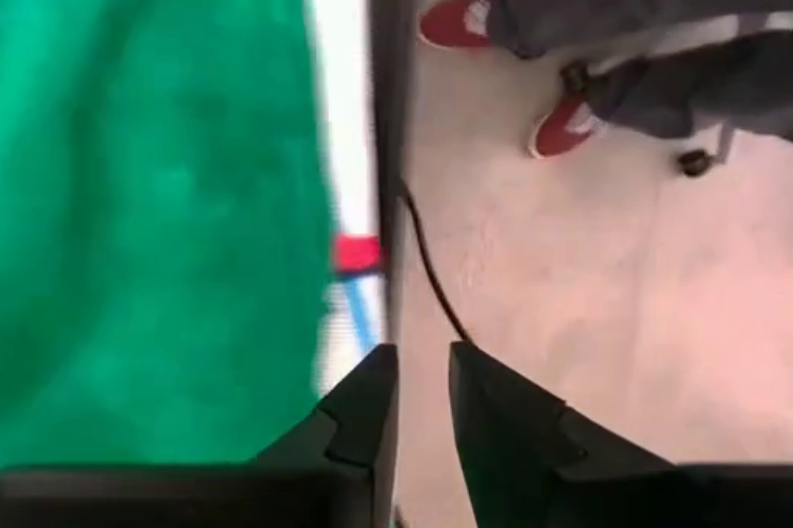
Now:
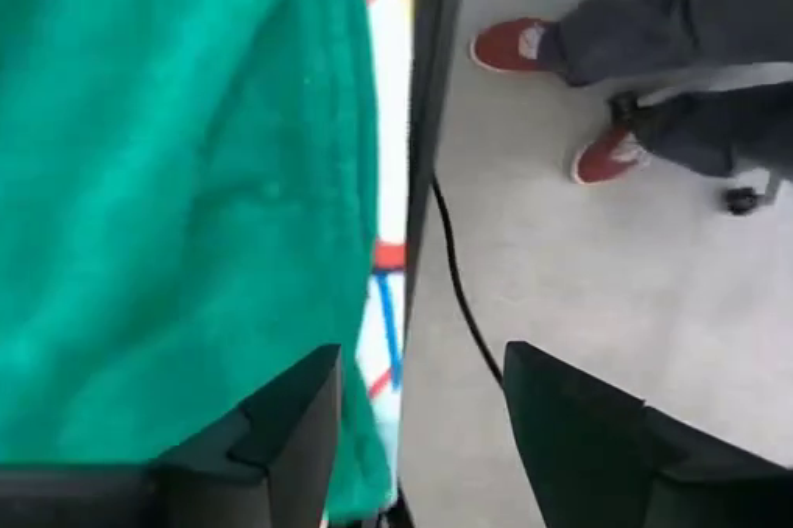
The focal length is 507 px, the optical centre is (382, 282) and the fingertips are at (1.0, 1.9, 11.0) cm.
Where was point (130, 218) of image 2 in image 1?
out of view
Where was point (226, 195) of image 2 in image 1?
[127, 189]
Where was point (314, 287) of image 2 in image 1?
[257, 305]
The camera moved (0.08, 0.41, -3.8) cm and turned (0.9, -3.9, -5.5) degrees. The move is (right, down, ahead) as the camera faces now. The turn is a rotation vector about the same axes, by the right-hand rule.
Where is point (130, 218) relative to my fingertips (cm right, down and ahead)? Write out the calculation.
Match in image 1: out of view, so can't triangulate
Depth by eye ≈ 15.0 cm
Right of the camera = (x − centre x) × depth / focal length = (130 − 382) × 15.0 / 507 = -7.5 cm
Down from the camera = (y − centre y) × depth / focal length = (218 − 282) × 15.0 / 507 = -1.9 cm
From the fingertips = (right, down, depth) − fingertips = (-7.5, -1.9, 15.0) − (1.0, 1.9, 11.0) = (-8.5, -3.8, 4.0) cm
Between the fingers? no
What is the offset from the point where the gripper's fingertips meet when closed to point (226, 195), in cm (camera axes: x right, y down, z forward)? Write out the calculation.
Match in image 1: (127, 189)
Lens distortion: small
With the camera's turn undone = (127, 189) rotated by (-0.9, 3.9, 5.5) degrees = (179, 178)
Disparity in x = 179 − 226 = -47 px
Pixels from centre = 179 − 382 = -203 px
Depth = (focal length × move right − pixels from centre × move ahead) / disparity = (507 × 0.08 − (-203) × (-3.8)) / (-47) = (40.56 − 771.4) / (-47) = -730.84 / (-47) = 15.5 cm
Right of the camera = (x − centre x) × depth / focal length = (226 − 382) × 15.5 / 507 = -4.8 cm
Down from the camera = (y − centre y) × depth / focal length = (195 − 282) × 15.5 / 507 = -2.7 cm
From the fingertips = (right, down, depth) − fingertips = (-4.8, -2.7, 15.5) − (1.0, 1.9, 11.0) = (-5.8, -4.6, 4.5) cm
Between the fingers? no
